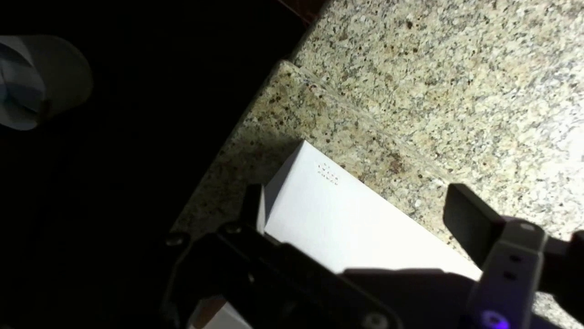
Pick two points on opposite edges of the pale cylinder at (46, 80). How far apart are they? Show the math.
Real size ~ 38.1 cm
Edge pixels: (46, 35), (46, 120)
Size in pixels = 120 - 35 = 85 px
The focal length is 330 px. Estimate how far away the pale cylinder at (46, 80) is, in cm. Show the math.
Depth = focal length * real size / size in pixels = 330 * 38.1 / 85 = 147.9 cm
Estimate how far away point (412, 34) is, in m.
0.555
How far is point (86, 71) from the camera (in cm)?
159.7
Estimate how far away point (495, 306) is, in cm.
7.3
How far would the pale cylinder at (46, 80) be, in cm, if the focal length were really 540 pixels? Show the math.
Depth = focal length * real size / size in pixels = 540 * 38.1 / 85 = 242.0 cm
